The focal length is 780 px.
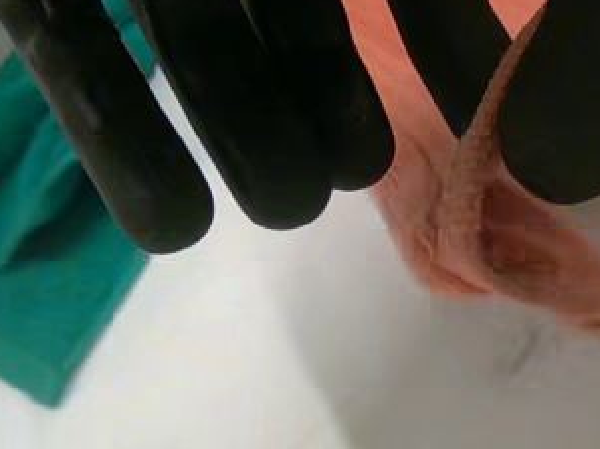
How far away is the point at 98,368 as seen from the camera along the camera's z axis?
340 millimetres

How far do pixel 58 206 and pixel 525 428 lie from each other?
0.268 m

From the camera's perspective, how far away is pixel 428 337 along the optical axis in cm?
22.4

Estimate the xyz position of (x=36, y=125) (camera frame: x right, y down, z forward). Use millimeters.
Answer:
(-155, -58, 475)

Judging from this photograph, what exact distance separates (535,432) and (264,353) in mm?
111

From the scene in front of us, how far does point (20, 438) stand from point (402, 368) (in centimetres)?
20.6

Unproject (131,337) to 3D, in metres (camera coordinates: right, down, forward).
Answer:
(-0.071, 0.048, 0.336)

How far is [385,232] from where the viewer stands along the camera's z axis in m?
0.263

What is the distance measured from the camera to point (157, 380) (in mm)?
305

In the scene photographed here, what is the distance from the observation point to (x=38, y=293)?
0.401 m

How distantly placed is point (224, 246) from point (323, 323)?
0.269 ft

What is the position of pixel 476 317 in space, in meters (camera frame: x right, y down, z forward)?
(0.050, 0.026, 0.216)

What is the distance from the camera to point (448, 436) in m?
0.200

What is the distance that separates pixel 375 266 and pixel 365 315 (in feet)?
0.061

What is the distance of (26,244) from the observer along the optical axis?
1.426 ft

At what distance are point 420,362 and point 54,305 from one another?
0.224 m

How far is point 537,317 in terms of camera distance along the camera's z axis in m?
0.202

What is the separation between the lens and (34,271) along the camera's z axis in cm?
41.6
